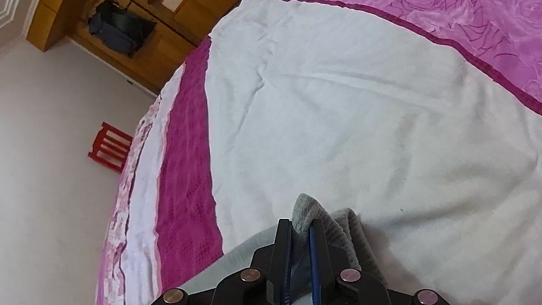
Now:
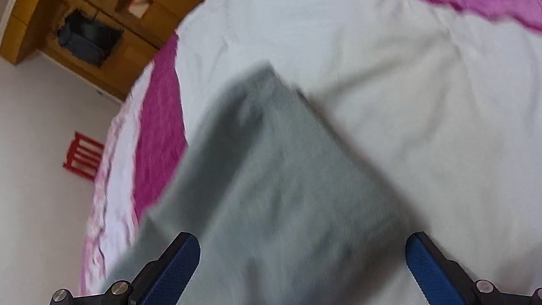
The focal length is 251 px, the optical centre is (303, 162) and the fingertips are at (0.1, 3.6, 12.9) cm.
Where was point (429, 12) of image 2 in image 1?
[518, 116]
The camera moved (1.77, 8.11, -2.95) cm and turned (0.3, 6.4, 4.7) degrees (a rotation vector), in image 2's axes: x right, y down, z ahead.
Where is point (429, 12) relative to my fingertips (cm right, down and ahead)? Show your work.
In image 1: (518, 116)
Lens distortion: too large to triangulate
Depth ≈ 15.2 cm
Right of the camera ≈ 9.8 cm
Down from the camera ≈ -11.7 cm
Offset = (right, down, depth) − fingertips = (9.8, -11.7, 15.2) − (0.1, 3.6, 12.9) = (9.7, -15.3, 2.3) cm
Would closing now pinch that exact spot? no
